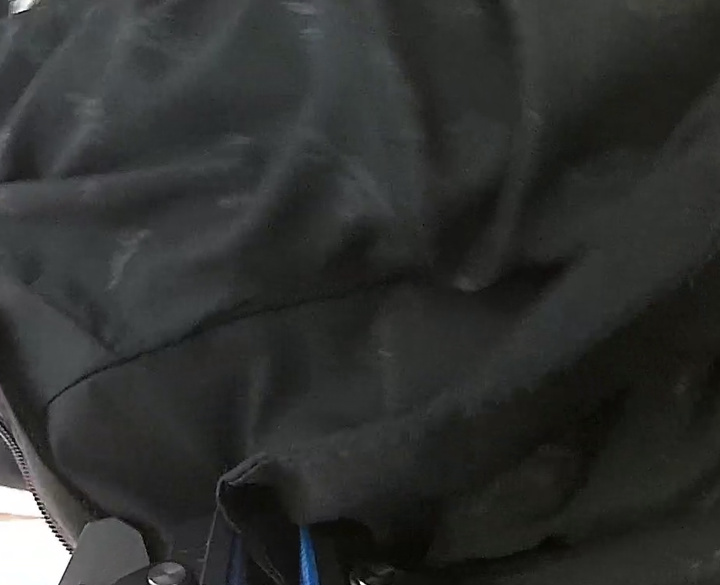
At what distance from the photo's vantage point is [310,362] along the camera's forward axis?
11.0 centimetres

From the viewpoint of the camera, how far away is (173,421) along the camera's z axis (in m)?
0.11

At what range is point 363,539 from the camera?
0.09m

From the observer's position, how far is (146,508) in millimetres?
112

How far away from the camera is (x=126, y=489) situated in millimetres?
112
